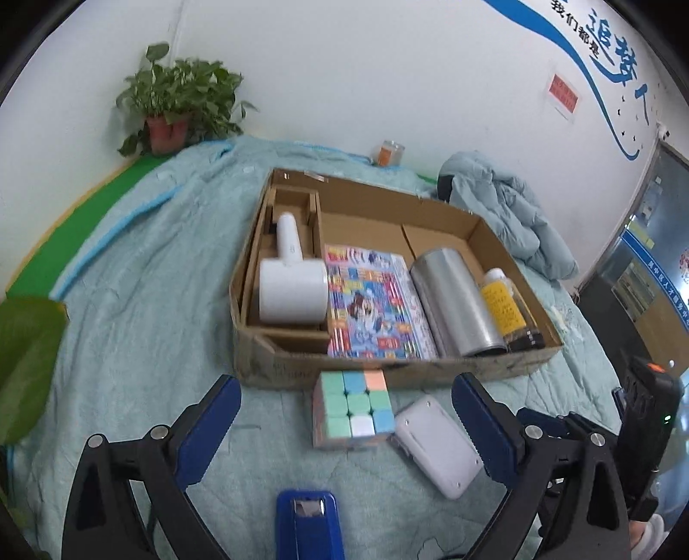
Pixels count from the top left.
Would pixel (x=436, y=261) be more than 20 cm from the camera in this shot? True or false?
True
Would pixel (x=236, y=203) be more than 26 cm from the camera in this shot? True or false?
True
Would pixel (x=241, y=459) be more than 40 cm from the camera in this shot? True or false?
False
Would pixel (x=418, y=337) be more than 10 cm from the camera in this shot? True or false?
True
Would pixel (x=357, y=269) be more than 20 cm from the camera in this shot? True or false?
True
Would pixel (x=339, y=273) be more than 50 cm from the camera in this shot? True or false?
False
